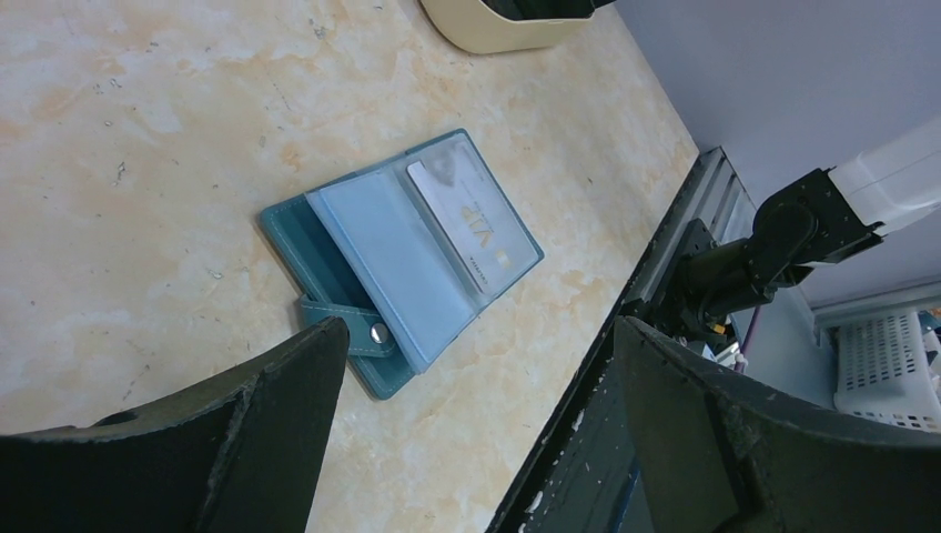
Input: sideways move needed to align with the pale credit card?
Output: Right 0.002 m.
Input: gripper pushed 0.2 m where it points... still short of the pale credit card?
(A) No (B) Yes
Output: (A)
